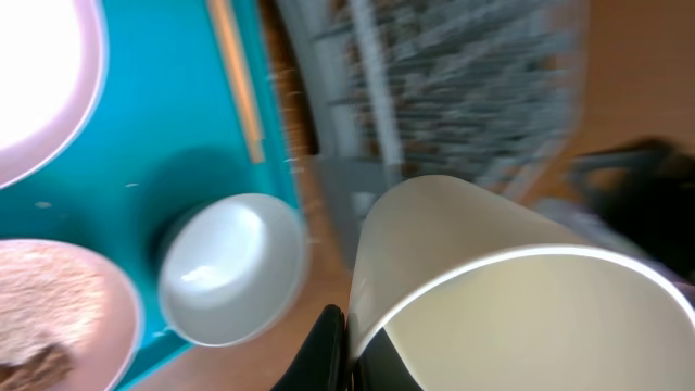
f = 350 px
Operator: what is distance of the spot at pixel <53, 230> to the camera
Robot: 0.218 meters.
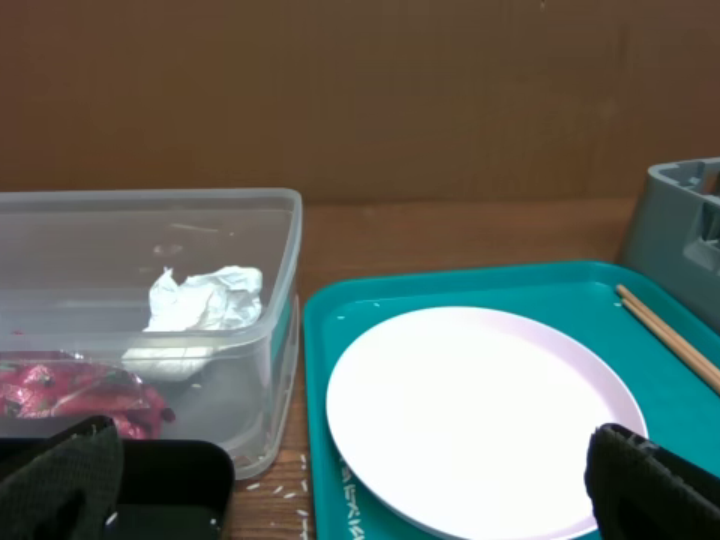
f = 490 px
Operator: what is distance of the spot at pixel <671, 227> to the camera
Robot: 0.399 meters.
